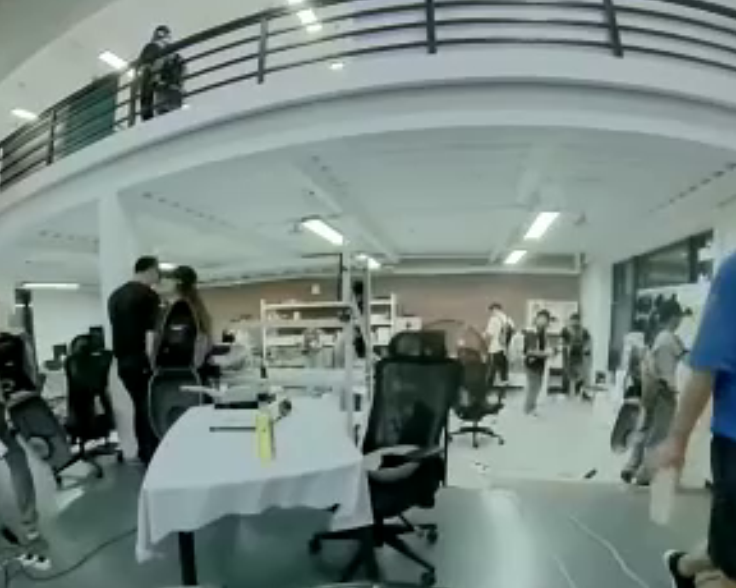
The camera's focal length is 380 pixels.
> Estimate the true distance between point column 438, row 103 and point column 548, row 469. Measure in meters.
Roughly 3.065 m
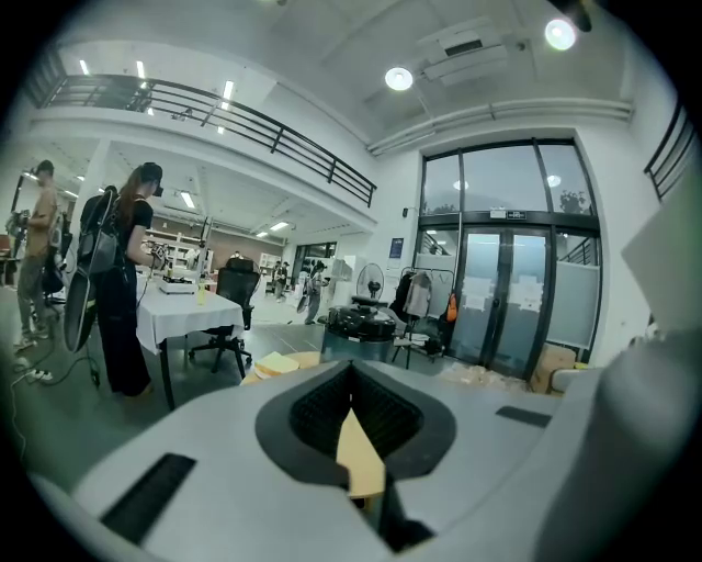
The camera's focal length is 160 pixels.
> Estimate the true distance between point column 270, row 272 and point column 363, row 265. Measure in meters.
Roughly 3.401 m
